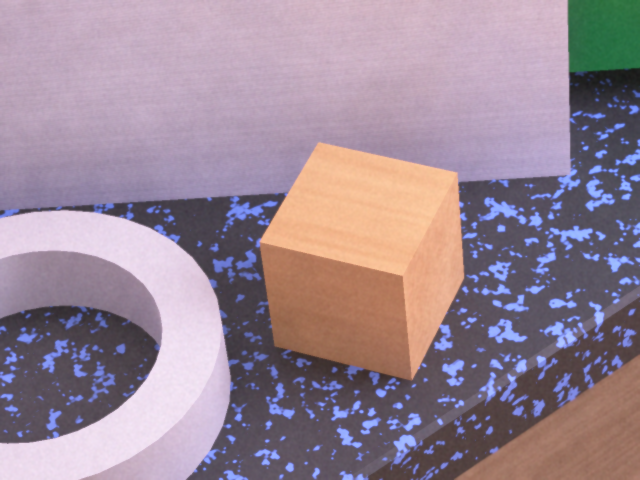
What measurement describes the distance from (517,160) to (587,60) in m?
0.040

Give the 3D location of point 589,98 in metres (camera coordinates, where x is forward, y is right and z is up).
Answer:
(0.796, 0.088, 0.046)

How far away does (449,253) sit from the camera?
0.722 meters

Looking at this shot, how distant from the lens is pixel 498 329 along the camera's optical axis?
726 millimetres

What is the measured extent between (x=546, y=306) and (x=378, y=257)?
68 millimetres

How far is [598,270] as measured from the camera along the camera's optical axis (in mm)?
740

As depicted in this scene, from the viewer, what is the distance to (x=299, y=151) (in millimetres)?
764

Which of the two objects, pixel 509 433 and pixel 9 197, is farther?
pixel 9 197

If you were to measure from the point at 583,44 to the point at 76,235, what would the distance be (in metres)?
0.172

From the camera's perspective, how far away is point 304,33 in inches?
28.74

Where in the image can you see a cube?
(363, 260)

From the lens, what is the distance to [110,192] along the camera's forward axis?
0.776 meters

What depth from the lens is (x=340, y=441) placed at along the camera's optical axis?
70.1 centimetres

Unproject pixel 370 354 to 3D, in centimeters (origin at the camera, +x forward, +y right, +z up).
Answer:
(71.4, 1.5, -3.4)

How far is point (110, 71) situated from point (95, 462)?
132 mm

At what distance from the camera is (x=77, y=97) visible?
2.454 feet

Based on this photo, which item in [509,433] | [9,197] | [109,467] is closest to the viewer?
[109,467]

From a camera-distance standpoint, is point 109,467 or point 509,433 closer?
point 109,467
